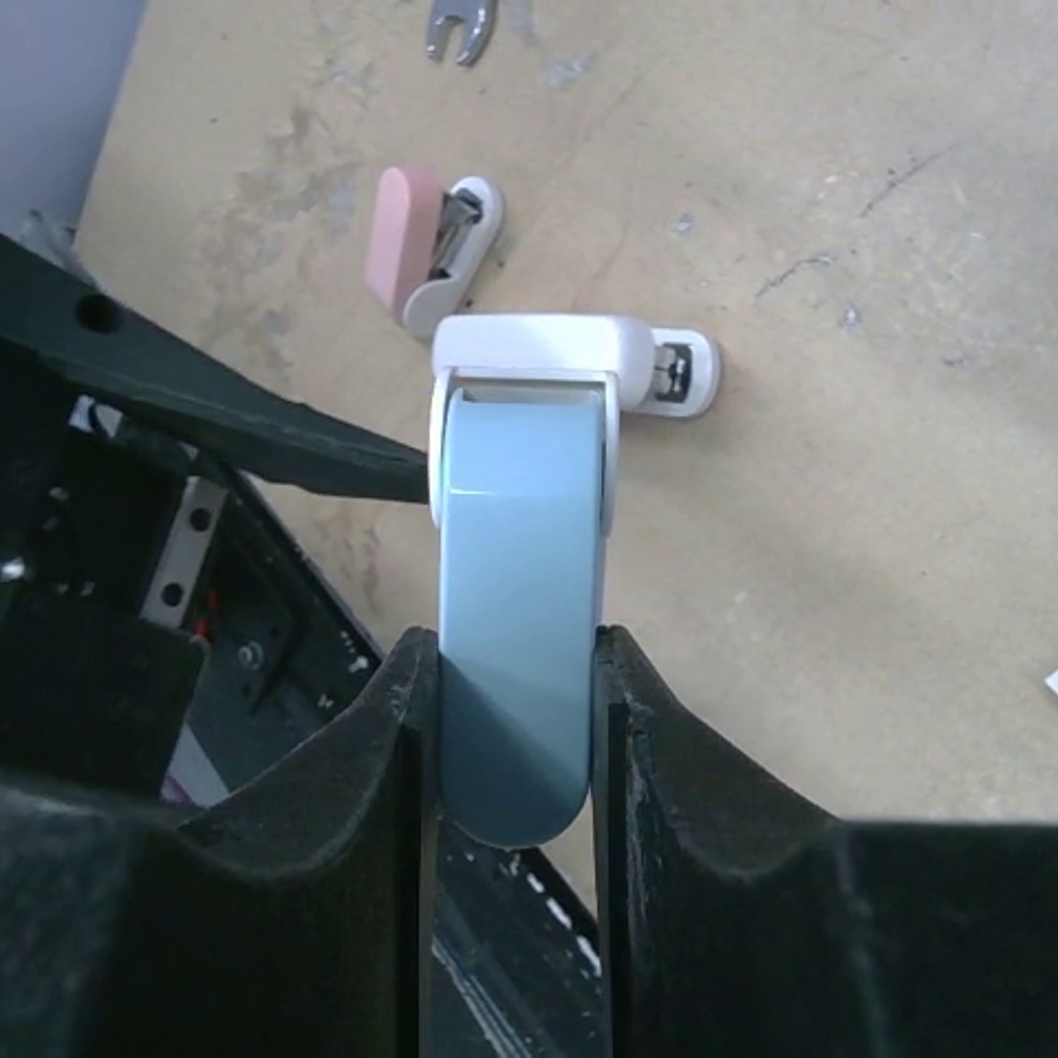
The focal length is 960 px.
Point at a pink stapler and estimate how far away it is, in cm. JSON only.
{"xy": [437, 221], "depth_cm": 37.0}
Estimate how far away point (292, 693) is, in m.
0.47
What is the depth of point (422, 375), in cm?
41.9
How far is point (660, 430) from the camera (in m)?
0.34
